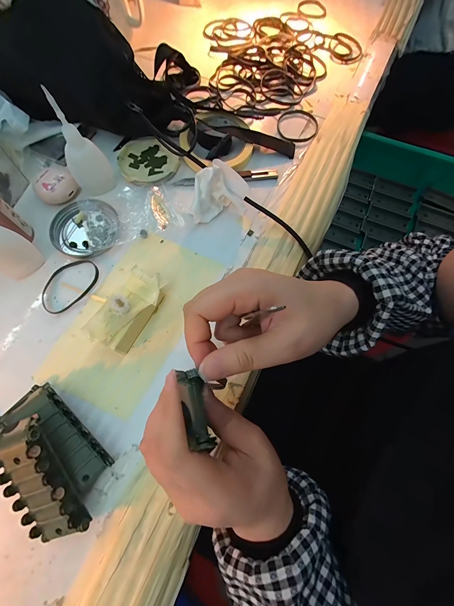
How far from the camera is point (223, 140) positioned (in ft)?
1.121

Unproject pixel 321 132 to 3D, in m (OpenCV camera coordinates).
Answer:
(0.137, -0.247, 0.379)

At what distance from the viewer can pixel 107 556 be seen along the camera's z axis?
0.213m

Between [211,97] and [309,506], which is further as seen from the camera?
[211,97]

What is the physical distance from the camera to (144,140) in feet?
1.195

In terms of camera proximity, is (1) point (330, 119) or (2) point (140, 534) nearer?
(2) point (140, 534)

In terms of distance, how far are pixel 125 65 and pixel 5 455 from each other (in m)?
0.430

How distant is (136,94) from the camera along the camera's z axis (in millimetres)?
326

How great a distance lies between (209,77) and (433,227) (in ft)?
1.864

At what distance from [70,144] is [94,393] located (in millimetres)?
265

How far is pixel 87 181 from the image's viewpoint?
31.8 cm

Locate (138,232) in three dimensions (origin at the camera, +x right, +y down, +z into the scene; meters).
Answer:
(-0.105, -0.084, 0.312)

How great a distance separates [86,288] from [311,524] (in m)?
0.302

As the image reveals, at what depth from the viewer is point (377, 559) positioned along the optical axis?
0.332m

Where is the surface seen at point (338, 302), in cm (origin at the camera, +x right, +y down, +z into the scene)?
(7.9, 0.0, 18.6)

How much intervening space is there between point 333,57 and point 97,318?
0.565 metres

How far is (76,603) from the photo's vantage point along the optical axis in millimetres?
205

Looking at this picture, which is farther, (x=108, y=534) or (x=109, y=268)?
(x=109, y=268)

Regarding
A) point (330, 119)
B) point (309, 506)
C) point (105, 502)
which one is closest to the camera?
point (309, 506)

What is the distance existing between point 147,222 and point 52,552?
0.324 m

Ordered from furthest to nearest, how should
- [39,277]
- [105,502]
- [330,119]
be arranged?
[330,119] → [39,277] → [105,502]

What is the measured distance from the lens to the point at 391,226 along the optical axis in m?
0.608

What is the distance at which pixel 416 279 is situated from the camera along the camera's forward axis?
0.254 metres
